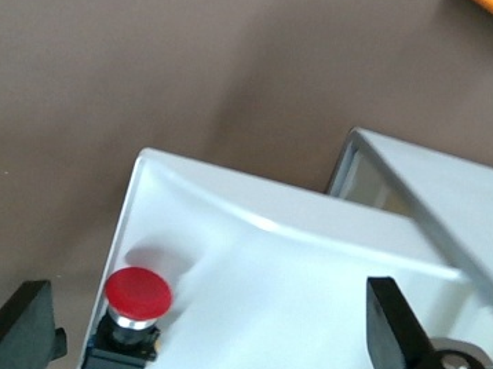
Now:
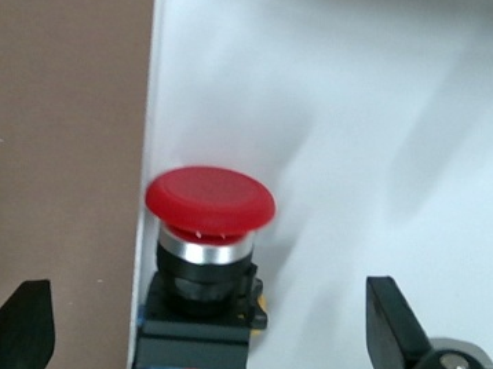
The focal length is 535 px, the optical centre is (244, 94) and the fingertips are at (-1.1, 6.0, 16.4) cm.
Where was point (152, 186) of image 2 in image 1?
[109, 280]
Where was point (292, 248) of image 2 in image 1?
[181, 314]
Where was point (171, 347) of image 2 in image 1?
[104, 363]
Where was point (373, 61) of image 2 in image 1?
[243, 227]
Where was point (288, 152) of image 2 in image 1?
[186, 266]
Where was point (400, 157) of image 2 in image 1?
[249, 277]
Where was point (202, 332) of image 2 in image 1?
[121, 358]
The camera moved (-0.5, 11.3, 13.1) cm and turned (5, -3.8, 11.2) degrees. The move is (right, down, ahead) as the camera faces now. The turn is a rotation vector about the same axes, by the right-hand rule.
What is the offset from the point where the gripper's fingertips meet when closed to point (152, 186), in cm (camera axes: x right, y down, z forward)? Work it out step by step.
Same point in image 1: (109, 280)
Lens distortion: small
Without the rotation = (109, 280) rotated by (-5, 3.8, -11.2) degrees = (186, 351)
Disparity in y = 351 - 186 = 165 px
Pixels from centre = 351 - 94 = 257 px
Depth = (focal length * move down - pixels from centre * move ahead) / disparity = (535 * 11.3 - 257 * 13.1) / 165 = (6045.5 - 3366.7) / 165 = 2678.8 / 165 = 16.2 cm
Right of the camera = (x - centre x) * depth / focal length = (152 - 244) * 16.2 / 535 = -2.8 cm
Down from the camera = (y - centre y) * depth / focal length = (186 - 94) * 16.2 / 535 = 2.8 cm
Offset = (right, down, depth) - fingertips = (-2.8, 2.8, 16.2) - (-1.1, 6.0, 16.4) = (-1.7, -3.2, -0.2) cm
Would the fingertips close on that exact spot? no
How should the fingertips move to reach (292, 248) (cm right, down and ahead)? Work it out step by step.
Same point in image 1: (181, 314)
Lens distortion: small
Without the rotation = (181, 314) rotated by (-5, 3.8, -11.2) degrees = (265, 375)
Disparity in y = 375 - 248 = 127 px
Pixels from centre = 375 - 94 = 281 px
Depth = (focal length * move down - pixels from centre * move ahead) / disparity = (535 * 11.3 - 281 * 13.1) / 127 = (6045.5 - 3681.1) / 127 = 2364.4 / 127 = 18.6 cm
Right of the camera = (x - centre x) * depth / focal length = (292 - 244) * 18.6 / 535 = 1.7 cm
Down from the camera = (y - centre y) * depth / focal length = (248 - 94) * 18.6 / 535 = 5.4 cm
Offset = (right, down, depth) - fingertips = (1.7, 5.4, 18.6) - (-1.1, 6.0, 16.4) = (2.8, -0.6, 2.2) cm
Would the fingertips close on that exact spot? no
